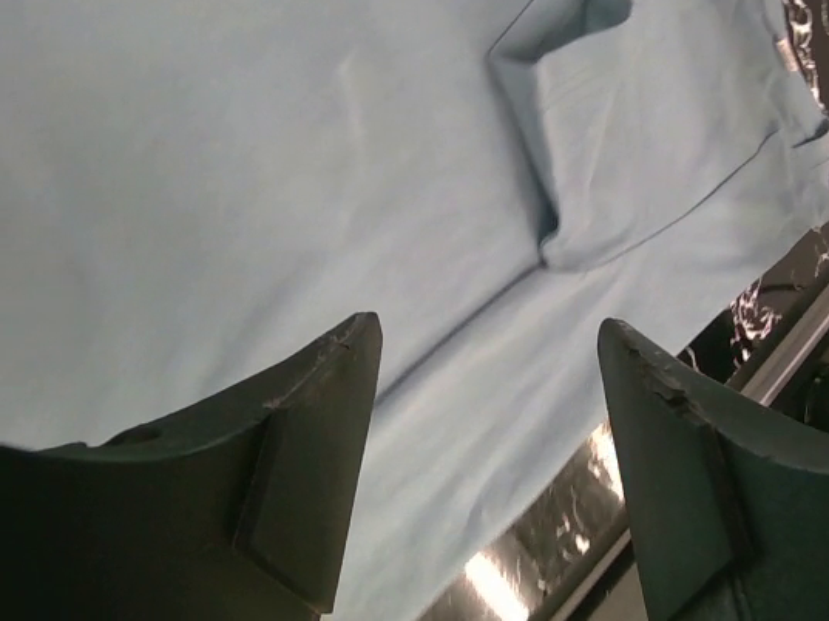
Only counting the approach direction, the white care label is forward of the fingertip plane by 0.32 m.
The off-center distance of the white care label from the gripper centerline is 0.21 m to the right.
